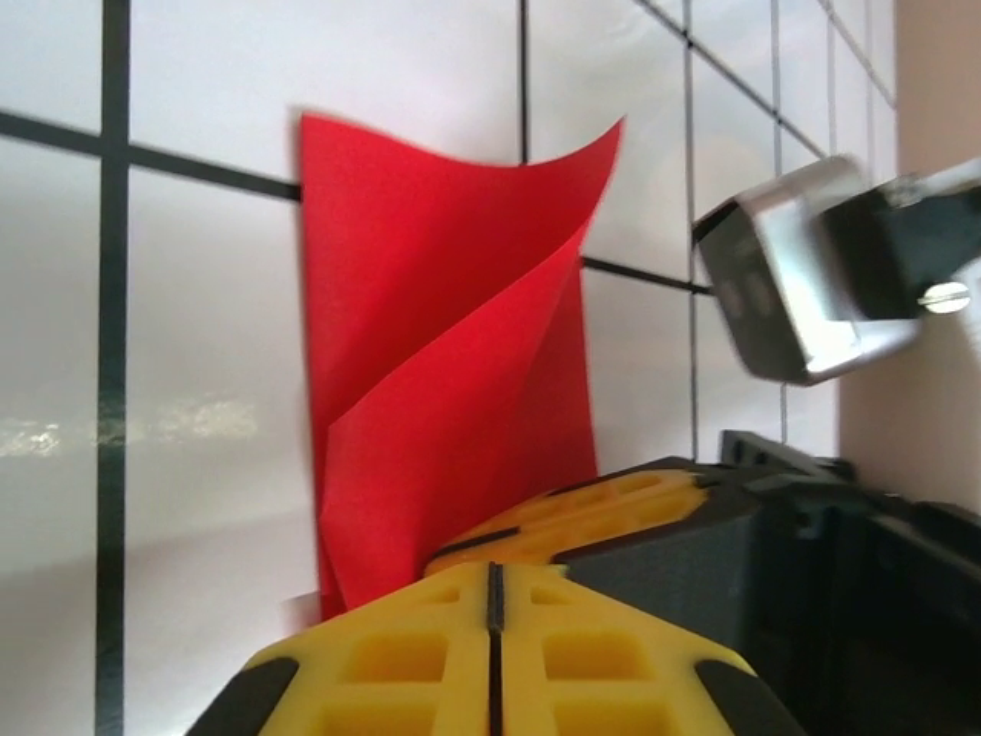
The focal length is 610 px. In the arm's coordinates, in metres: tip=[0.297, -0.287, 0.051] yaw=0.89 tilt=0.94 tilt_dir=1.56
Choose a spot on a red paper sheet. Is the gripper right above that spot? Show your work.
Red paper sheet: at (448, 353)
Where the gripper would land: (342, 549)
Error right in the image: about 0.018 m
Error up in the image: about 0.041 m
Image right, in the arm's axes = (cos(yaw), sin(yaw)) = (cos(0.89), sin(0.89)) = (0.629, 0.777)
Image up, in the arm's axes = (-sin(yaw), cos(yaw)) = (-0.777, 0.629)
Move = error right * image right + error up * image up = 0.018 * (0.629, 0.777) + 0.041 * (-0.777, 0.629) = (-0.021, 0.040) m
Goal = tip + move = (0.297, -0.287) + (-0.021, 0.040) = (0.276, -0.247) m
Distance to move = sqrt((-0.021)^2 + 0.040^2) = 0.045 m
Lined up (within 0.02 m)? 0.045 >= 0.02, so no
